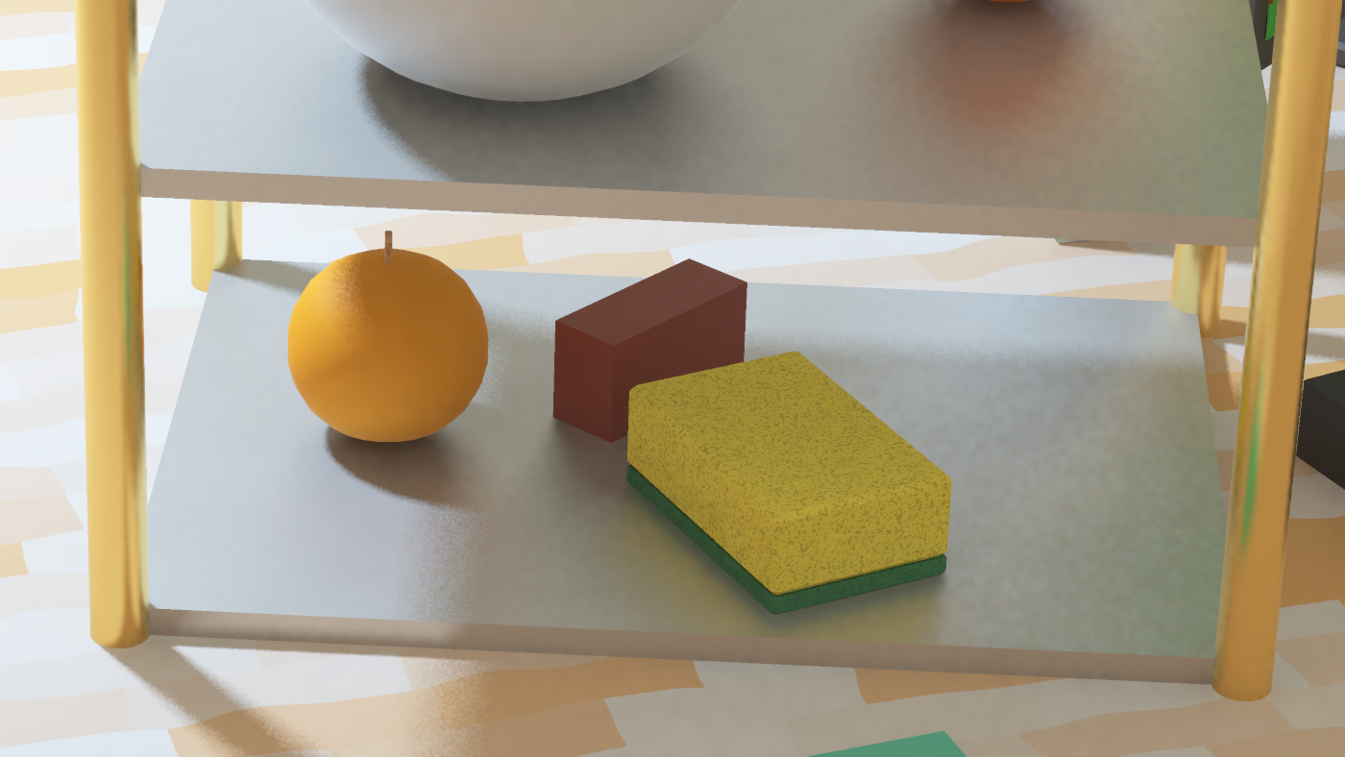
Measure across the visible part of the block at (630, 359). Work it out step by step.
True size ≈ 7.1 cm
Opposite edges: (554, 395), (745, 306)
Size in the image = √((745 - 554)² + (395 - 306)²) = 211 px
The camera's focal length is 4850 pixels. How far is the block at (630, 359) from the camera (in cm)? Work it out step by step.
Distance = focal length × true size / size in the image = 4850 × 7.1 / 211 = 163.2 cm
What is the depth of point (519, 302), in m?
1.615
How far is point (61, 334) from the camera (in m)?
1.603
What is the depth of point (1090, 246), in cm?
168.9
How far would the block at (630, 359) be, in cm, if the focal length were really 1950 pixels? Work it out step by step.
Distance = focal length × true size / size in the image = 1950 × 7.1 / 211 = 65.6 cm
